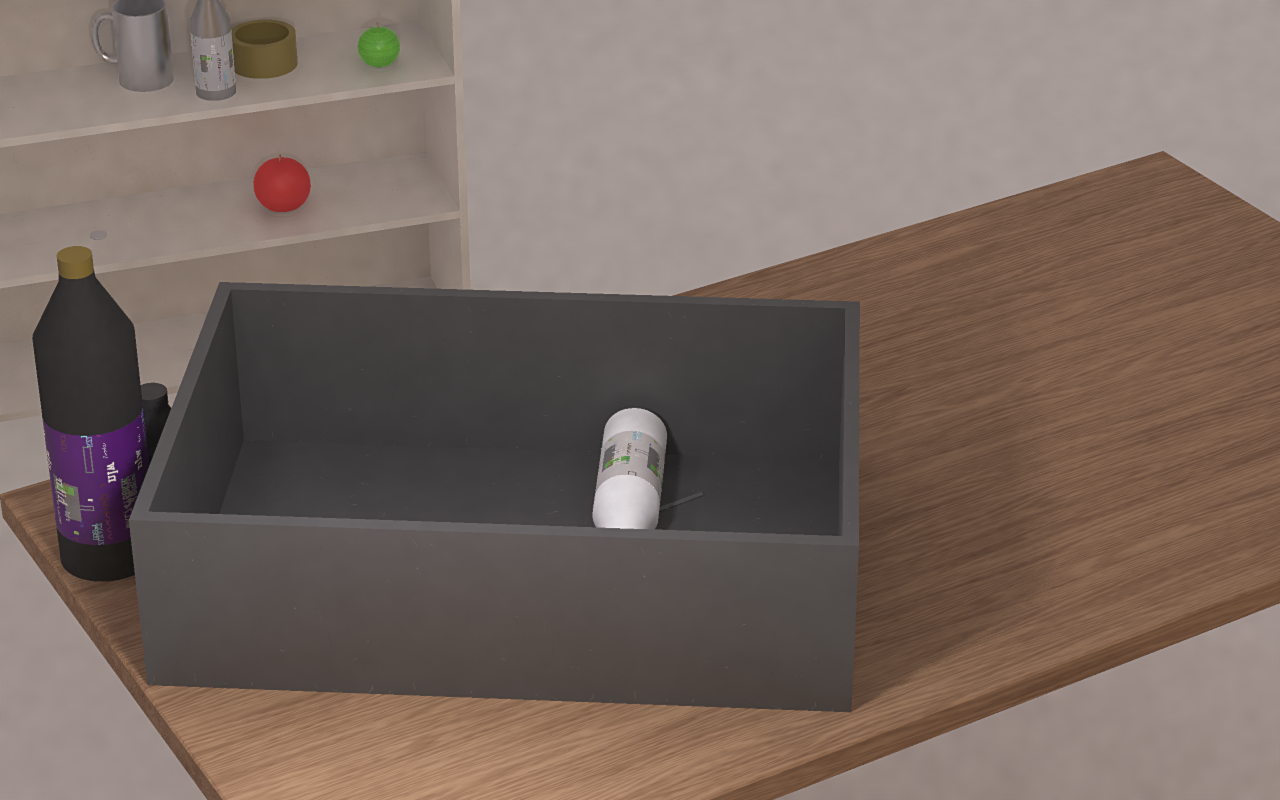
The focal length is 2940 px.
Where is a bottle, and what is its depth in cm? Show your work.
Pixel: (630, 471)
Opposite edges: (599, 465), (662, 472)
Apparent size = √((662 - 599)² + (472 - 465)²) = 63 px
True size ≈ 5.8 cm
Distance = focal length · true size / apparent size = 2940 · 5.8 / 63 = 270.7 cm
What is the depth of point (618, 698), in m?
2.486
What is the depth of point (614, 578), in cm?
242.1
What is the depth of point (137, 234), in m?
4.199
